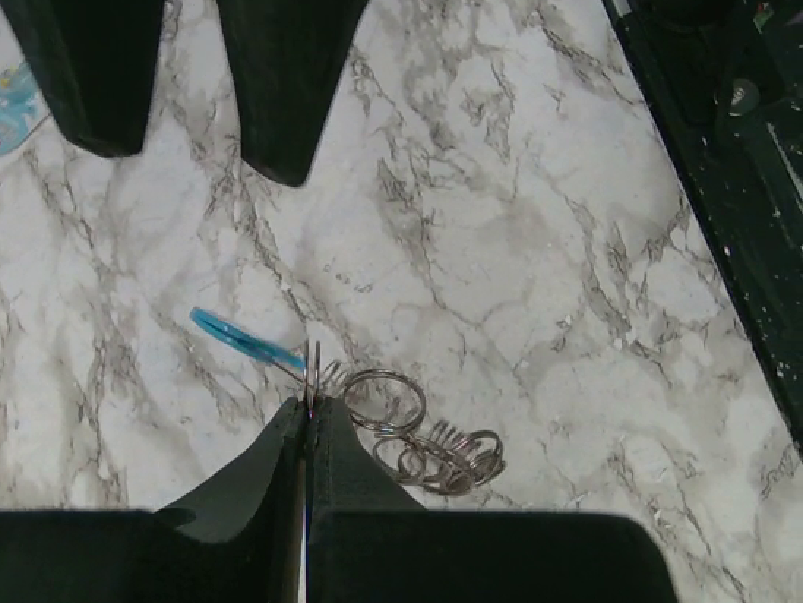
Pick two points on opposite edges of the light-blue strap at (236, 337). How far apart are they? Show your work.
True span ~ 10.5 cm
Edge pixels: (191, 315), (303, 369)
Span in the image = sqrt((303 - 191)**2 + (369 - 315)**2) = 124 px
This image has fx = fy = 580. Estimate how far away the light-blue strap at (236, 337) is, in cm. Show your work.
Depth = focal length * true span / span in the image = 580 * 10.5 / 124 = 49.1 cm
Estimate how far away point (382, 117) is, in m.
0.477
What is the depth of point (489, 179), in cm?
45.2
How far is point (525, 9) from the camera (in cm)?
47.2
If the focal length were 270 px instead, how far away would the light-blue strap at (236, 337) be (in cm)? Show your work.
Depth = focal length * true span / span in the image = 270 * 10.5 / 124 = 22.9 cm
